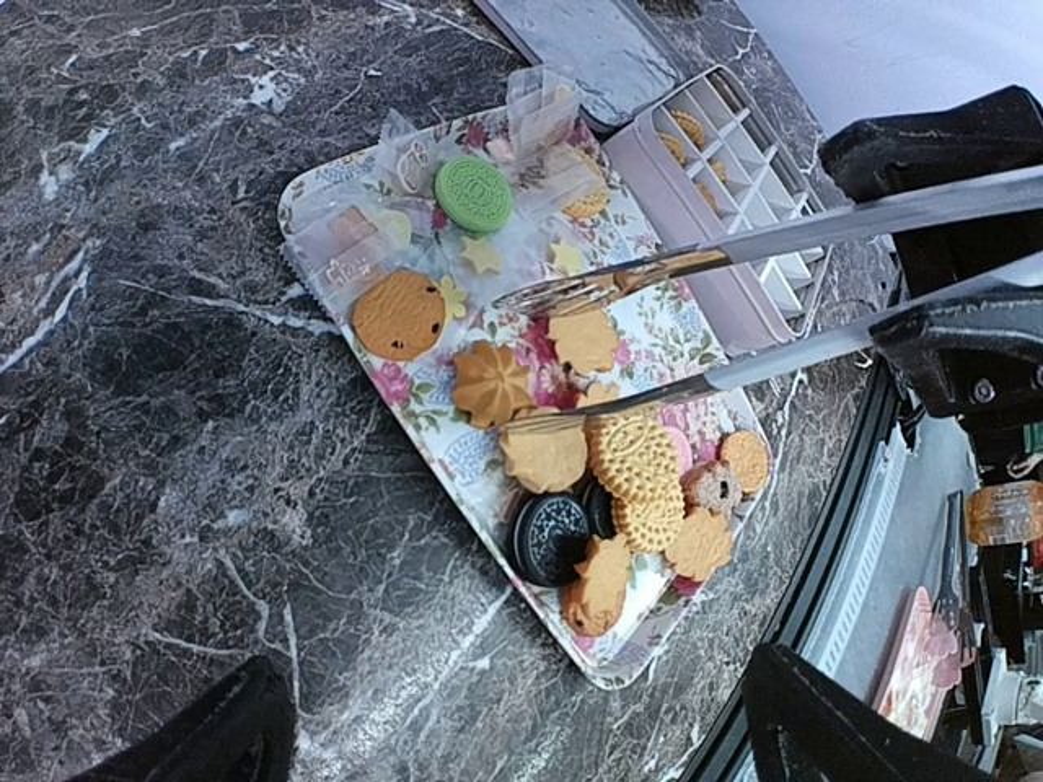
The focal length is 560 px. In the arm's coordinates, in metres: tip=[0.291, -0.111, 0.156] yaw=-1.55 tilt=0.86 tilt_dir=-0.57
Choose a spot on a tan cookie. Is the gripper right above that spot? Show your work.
Tan cookie: at (400, 316)
Going straight down, the gripper lands at: (329, 606)
Offset right in the image ≈ 0.023 m
Offset up in the image ≈ 0.125 m
Image right, in the arm's axes = (cos(yaw), sin(yaw)) = (cos(-1.55), sin(-1.55)) = (0.021, -1.000)
Image up, in the arm's axes = (-sin(yaw), cos(yaw)) = (1.000, 0.021)
Move = offset right × image right + offset up × image up = 0.023 × (0.021, -1.000) + 0.125 × (1.000, 0.021) = (0.125, -0.020) m
Target = tip + move = (0.291, -0.111) + (0.125, -0.020) = (0.416, -0.131) m
Length of the move = √(0.125² + (-0.020)²) = 0.127 m
Lined up (within 0.02 m)? 0.127 ≥ 0.02, so no
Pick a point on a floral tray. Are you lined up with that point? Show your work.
Floral tray: at (668, 342)
Going straight down, the gripper lands at: (329, 606)
Offset right in the image ≈ 0.203 m
Offset up in the image ≈ 0.148 m
Image right, in the arm's axes = (cos(yaw), sin(yaw)) = (cos(-1.55), sin(-1.55)) = (0.021, -1.000)
Image up, in the arm's axes = (-sin(yaw), cos(yaw)) = (1.000, 0.021)
Move = offset right × image right + offset up × image up = 0.203 × (0.021, -1.000) + 0.148 × (1.000, 0.021) = (0.152, -0.200) m
Target = tip + move = (0.291, -0.111) + (0.152, -0.200) = (0.443, -0.311) m
Length of the move = √(0.152² + (-0.200)²) = 0.251 m
Lined up (within 0.02 m)? 0.251 ≥ 0.02, so no
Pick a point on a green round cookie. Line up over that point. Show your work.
Green round cookie: at (473, 191)
Going straight down, the gripper lands at: (329, 606)
Offset right in the image ≈ 0.057 m
Offset up in the image ≈ 0.202 m
Image right, in the arm's axes = (cos(yaw), sin(yaw)) = (cos(-1.55), sin(-1.55)) = (0.021, -1.000)
Image up, in the arm's axes = (-sin(yaw), cos(yaw)) = (1.000, 0.021)
Move = offset right × image right + offset up × image up = 0.057 × (0.021, -1.000) + 0.202 × (1.000, 0.021) = (0.203, -0.053) m
Target = tip + move = (0.291, -0.111) + (0.203, -0.053) = (0.494, -0.164) m
Length of the move = √(0.203² + (-0.053)²) = 0.210 m
Lined up already (within 0.02 m)? 0.210 ≥ 0.02, so no
